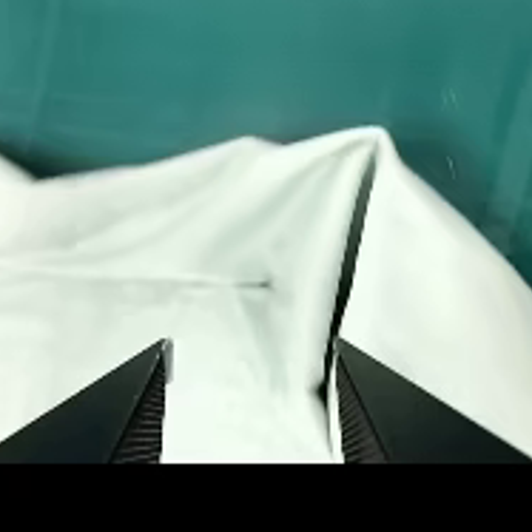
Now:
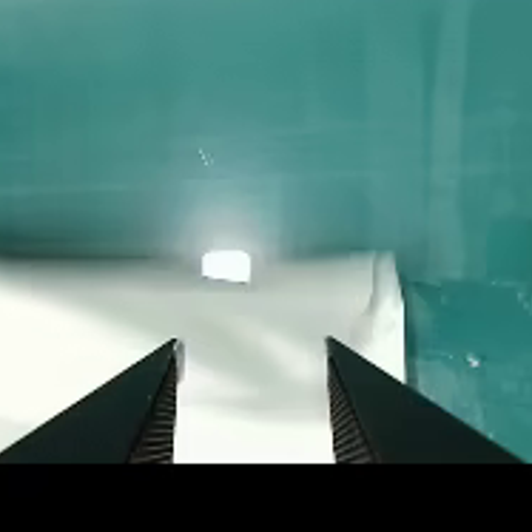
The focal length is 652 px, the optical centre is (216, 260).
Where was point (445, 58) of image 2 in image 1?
out of view
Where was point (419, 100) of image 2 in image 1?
out of view
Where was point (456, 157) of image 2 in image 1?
out of view
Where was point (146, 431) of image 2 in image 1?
on the gripper
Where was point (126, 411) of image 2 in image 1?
on the gripper
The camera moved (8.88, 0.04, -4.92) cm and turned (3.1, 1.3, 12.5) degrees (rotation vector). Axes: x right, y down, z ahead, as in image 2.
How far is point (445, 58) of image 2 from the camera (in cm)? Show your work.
Same point in image 1: out of view, so can't triangulate
Depth by eye ≈ 29.1 cm
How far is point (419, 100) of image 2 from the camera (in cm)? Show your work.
Same point in image 1: out of view, so can't triangulate
Depth by eye ≈ 29.4 cm
